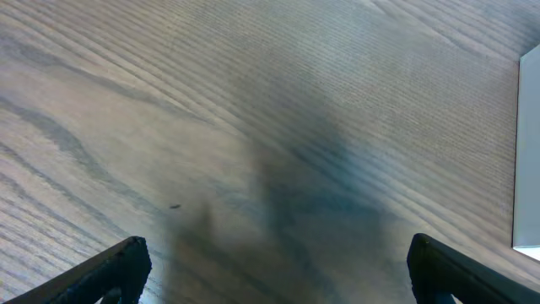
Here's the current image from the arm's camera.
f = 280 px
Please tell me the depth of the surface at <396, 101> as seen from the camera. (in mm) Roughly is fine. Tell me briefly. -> Estimated at 219 millimetres.
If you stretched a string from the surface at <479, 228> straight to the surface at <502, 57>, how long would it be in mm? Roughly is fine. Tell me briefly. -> Best guess: 174 millimetres.
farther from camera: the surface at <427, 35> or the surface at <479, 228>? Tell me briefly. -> The surface at <427, 35> is the farther one.
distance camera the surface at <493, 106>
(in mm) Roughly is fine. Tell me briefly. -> Around 231 millimetres.
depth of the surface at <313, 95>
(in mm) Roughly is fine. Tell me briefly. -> That's 210 millimetres.
